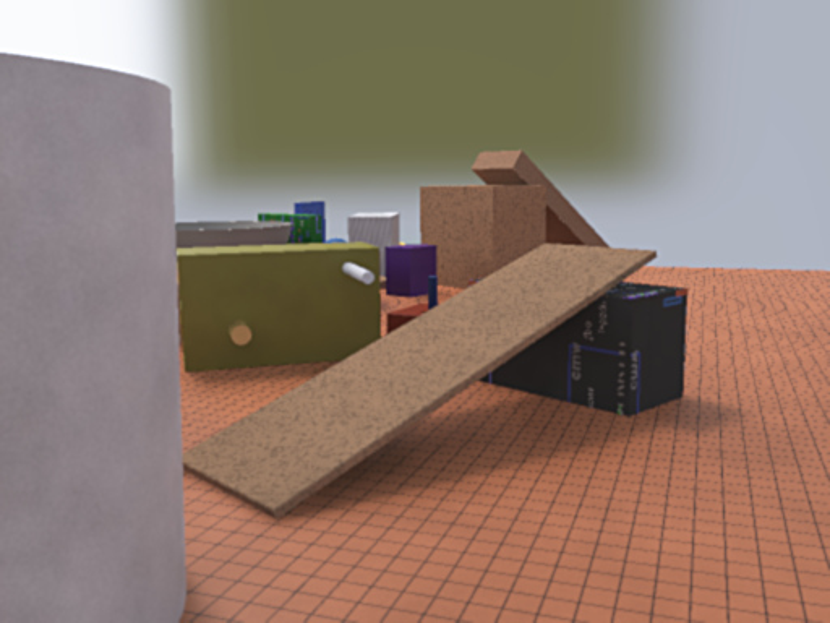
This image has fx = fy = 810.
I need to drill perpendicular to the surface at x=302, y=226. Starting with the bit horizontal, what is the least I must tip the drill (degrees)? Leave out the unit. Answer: 0
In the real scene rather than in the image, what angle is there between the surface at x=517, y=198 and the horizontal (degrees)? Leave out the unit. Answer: 90
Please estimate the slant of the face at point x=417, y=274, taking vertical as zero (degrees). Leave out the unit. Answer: 0
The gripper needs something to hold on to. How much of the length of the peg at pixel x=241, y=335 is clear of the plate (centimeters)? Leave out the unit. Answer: 2.0
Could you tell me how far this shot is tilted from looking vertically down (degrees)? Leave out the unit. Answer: 81
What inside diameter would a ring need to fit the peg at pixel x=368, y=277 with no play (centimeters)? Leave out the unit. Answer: 0.7
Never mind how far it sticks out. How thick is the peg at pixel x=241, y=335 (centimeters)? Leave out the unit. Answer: 1.2
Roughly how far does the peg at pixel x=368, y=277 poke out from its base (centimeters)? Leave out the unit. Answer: 5.3
